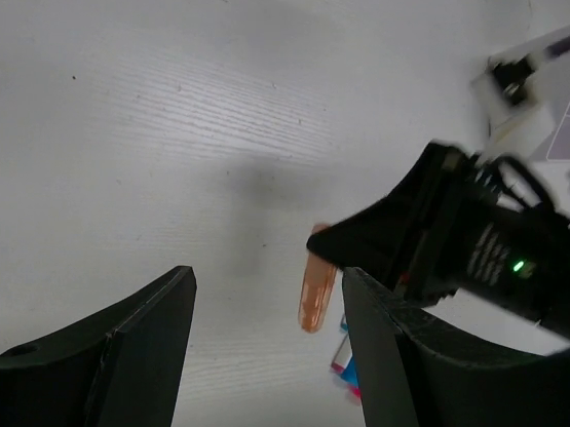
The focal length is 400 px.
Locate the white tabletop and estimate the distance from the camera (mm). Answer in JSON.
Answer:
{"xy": [158, 103], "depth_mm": 321}

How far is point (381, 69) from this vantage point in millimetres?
434

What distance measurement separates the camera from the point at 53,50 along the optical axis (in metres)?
0.286

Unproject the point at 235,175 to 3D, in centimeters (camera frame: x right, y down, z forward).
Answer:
(-4.3, -3.3, 35.3)

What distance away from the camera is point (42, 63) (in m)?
0.282

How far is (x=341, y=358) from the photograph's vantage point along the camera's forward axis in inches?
16.13

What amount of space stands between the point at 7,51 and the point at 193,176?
0.491 feet

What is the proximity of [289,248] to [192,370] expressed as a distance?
0.137 m

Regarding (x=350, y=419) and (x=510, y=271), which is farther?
(x=350, y=419)

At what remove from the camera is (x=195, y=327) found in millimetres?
336

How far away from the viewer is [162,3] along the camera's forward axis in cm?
32.3

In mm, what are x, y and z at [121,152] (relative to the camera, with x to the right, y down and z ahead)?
(-125, -47, 308)

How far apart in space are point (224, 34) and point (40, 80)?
0.149 metres

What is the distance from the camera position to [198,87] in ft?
1.106

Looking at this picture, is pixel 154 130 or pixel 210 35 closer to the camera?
pixel 154 130

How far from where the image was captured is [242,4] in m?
0.356

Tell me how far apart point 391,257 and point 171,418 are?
0.547 ft

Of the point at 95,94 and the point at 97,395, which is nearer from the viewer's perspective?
the point at 97,395
